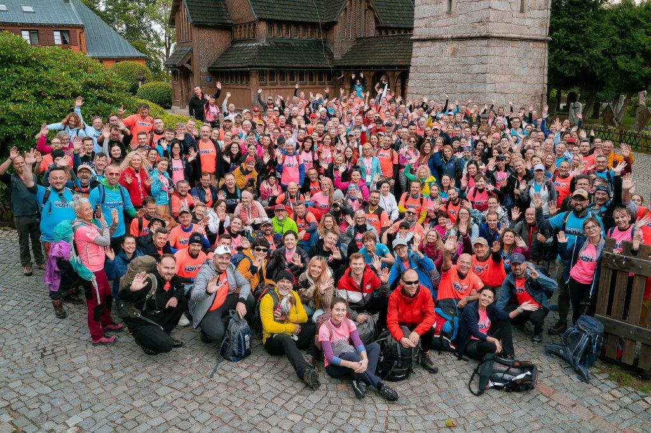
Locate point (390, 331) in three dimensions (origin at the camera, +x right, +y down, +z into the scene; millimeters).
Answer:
(861, 1516, 6699)

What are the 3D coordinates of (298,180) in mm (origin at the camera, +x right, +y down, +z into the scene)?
(-586, -779, 11000)

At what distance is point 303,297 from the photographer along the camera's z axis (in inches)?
283

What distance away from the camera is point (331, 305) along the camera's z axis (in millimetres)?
7059

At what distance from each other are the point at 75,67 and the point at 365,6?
23.3 meters

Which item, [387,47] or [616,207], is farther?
[387,47]

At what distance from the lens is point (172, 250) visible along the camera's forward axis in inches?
313

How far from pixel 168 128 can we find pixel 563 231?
7841 millimetres

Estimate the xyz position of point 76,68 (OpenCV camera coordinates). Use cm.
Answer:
(-658, -391, 1340)

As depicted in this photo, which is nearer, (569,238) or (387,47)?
(569,238)

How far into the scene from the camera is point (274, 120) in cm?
1489

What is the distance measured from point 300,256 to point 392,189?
4.35 m

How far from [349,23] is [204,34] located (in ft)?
30.4

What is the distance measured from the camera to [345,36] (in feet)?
105

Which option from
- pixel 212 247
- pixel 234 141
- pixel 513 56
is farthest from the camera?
pixel 513 56

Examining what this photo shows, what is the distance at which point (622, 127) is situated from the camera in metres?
30.5

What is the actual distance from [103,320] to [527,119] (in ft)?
56.6

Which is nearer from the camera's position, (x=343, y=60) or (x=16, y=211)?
(x=16, y=211)

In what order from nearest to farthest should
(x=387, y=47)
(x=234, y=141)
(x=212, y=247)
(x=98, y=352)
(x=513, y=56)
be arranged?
(x=98, y=352) < (x=212, y=247) < (x=234, y=141) < (x=513, y=56) < (x=387, y=47)

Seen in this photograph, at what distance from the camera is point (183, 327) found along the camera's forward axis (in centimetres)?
773

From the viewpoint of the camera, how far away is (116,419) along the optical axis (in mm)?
5695

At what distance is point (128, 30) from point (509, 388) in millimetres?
66848

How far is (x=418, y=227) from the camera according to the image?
352 inches
